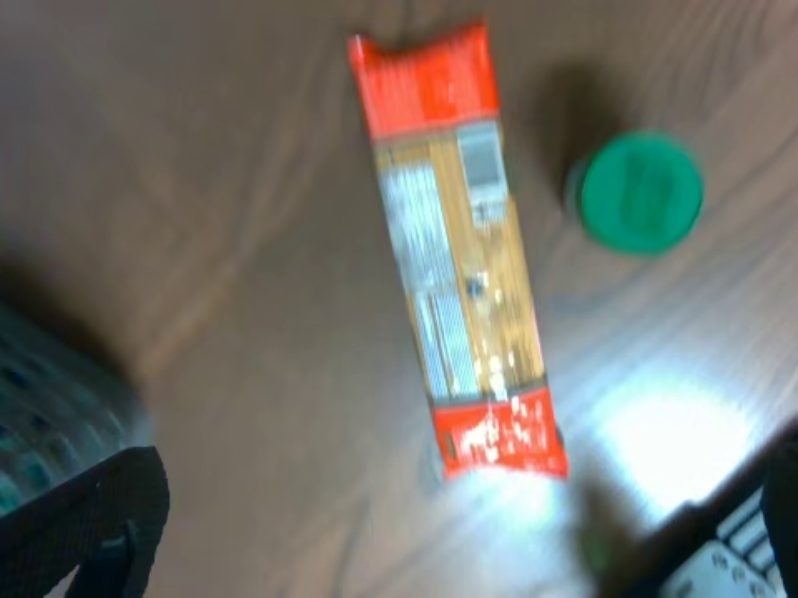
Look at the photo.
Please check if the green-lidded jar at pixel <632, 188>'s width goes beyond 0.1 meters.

No

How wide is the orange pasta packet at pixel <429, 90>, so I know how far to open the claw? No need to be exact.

roughly 8 centimeters

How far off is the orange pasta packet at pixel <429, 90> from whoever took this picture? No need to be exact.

Approximately 33 centimeters.

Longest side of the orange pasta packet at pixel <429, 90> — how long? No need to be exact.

close to 28 centimeters

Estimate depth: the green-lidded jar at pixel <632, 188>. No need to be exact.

I'd estimate 29 centimeters.

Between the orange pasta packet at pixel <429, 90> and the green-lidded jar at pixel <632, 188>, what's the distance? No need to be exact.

Roughly 14 centimeters in a straight line.

